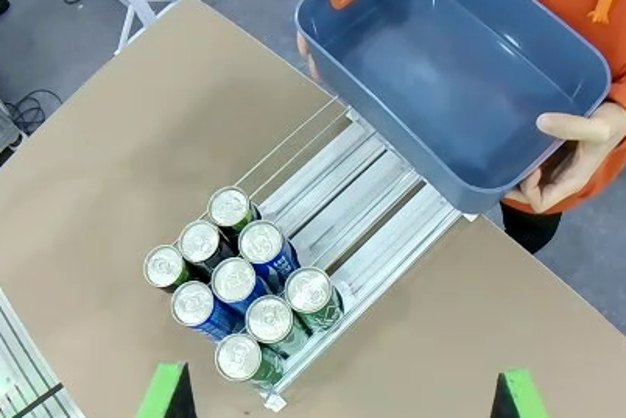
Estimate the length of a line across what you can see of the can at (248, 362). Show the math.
True size ≈ 4.4 cm
Opposite edges: (245, 380), (253, 340)
Size in the image = √((253 - 245)² + (380 - 340)²) = 41 px
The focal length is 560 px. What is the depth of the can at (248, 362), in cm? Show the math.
Depth = focal length × true size / size in the image = 560 × 4.4 / 41 = 60.1 cm
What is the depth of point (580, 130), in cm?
44.9
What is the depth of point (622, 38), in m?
0.49
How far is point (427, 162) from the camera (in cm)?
50.2
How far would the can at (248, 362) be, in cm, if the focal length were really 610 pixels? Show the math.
Depth = focal length × true size / size in the image = 610 × 4.4 / 41 = 65.5 cm
